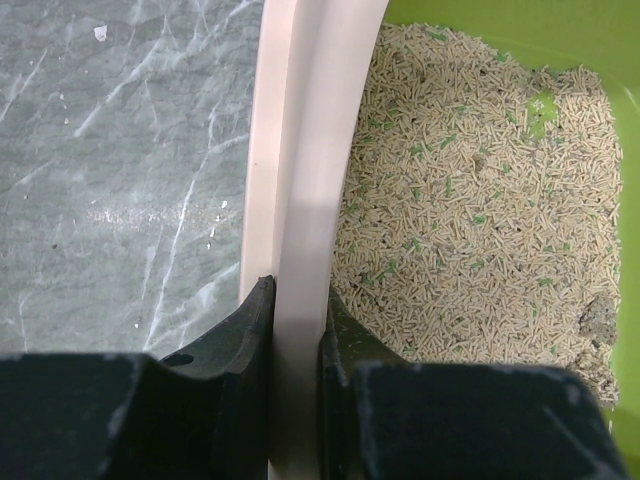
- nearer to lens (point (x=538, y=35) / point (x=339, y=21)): Point (x=339, y=21)
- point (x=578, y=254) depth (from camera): 264mm
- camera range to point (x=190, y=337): 250mm
